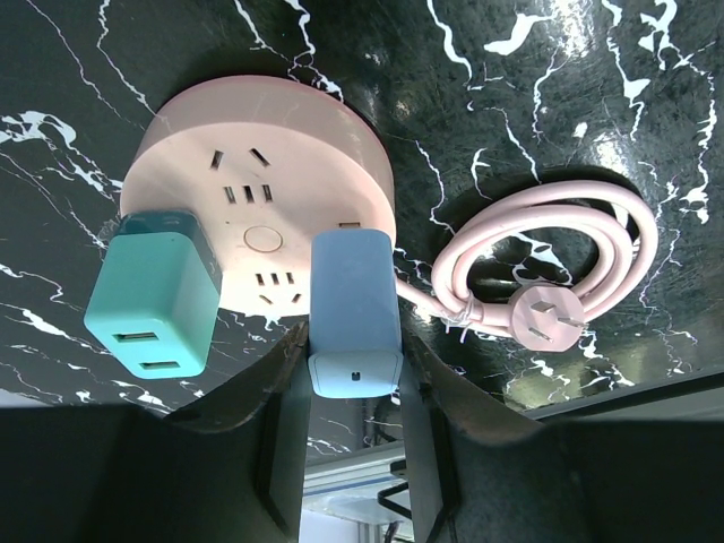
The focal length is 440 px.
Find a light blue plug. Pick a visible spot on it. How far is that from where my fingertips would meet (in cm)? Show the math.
Where the fingertips would meet: pixel (358, 333), depth ≈ 14.9 cm
Light blue plug: pixel (355, 336), depth ≈ 12.2 cm
Ahead = object depth - fingertip depth = 12.2 - 14.9 = -2.7 cm
Right of the fingertips ≈ 0.0 cm
Down from the fingertips ≈ -0.3 cm
Total distance = sqrt(ahead^2 + right^2 + down^2) = sqrt((-2.7)^2 + 0.0^2 + (-0.3)^2) = 2.7 cm
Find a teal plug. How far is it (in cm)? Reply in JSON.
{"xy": [152, 310], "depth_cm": 12.6}
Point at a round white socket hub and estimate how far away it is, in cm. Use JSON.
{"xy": [273, 163], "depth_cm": 13.8}
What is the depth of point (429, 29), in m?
0.136
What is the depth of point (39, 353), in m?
0.284
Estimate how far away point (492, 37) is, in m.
0.138
